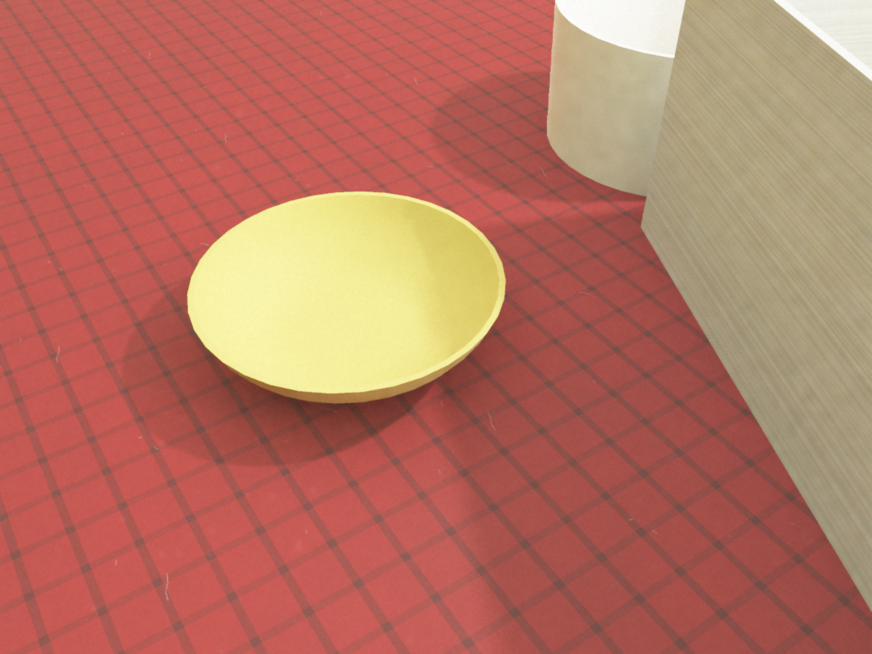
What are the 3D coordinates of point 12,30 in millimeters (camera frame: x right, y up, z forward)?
(-371, 260, 741)

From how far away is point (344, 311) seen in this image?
456 mm

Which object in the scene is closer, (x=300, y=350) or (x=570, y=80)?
(x=300, y=350)

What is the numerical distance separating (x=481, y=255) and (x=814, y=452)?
18.6cm

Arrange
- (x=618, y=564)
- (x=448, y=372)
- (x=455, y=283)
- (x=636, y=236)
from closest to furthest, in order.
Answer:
(x=618, y=564) → (x=448, y=372) → (x=455, y=283) → (x=636, y=236)

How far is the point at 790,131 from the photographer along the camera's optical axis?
0.348 m

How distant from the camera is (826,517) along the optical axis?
354 millimetres

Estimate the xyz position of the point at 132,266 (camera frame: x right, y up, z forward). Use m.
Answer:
(-0.177, 0.035, 0.492)

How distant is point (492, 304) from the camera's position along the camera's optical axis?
0.417m

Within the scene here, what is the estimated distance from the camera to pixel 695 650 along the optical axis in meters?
0.318

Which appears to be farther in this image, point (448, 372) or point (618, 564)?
point (448, 372)

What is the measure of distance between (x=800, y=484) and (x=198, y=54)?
0.571m

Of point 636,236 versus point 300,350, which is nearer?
point 300,350

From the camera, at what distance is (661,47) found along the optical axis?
0.642m

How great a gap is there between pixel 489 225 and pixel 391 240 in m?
0.074

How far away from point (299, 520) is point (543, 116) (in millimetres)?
381

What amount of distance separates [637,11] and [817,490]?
403mm

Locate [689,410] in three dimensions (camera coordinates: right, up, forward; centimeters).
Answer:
(12.3, -4.0, 40.8)

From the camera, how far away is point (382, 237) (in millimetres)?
481

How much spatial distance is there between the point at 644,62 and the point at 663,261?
115 millimetres

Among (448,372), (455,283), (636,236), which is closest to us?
(448,372)

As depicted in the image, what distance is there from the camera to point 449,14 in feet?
2.510

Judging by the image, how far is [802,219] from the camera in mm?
346
